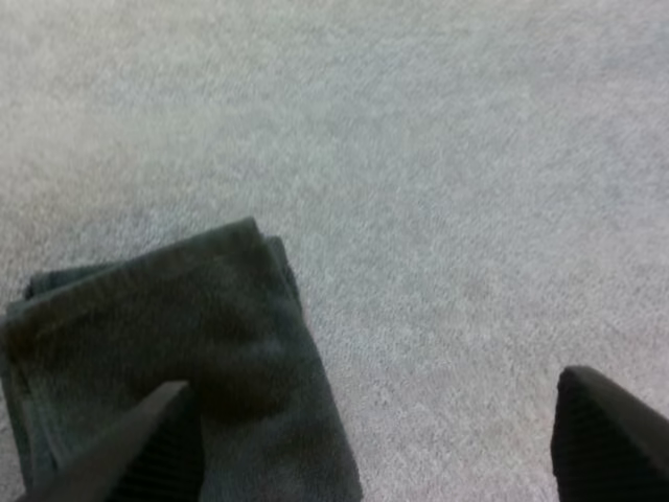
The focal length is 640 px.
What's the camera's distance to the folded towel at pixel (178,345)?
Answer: 29.8 cm.
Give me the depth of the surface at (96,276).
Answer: 30.5 cm.
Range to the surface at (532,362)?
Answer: 35.8 cm.
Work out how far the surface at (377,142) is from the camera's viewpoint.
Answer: 38.6 cm.
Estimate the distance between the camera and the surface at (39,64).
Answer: 38.5 cm.
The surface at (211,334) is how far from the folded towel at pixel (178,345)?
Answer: 1.6 cm.
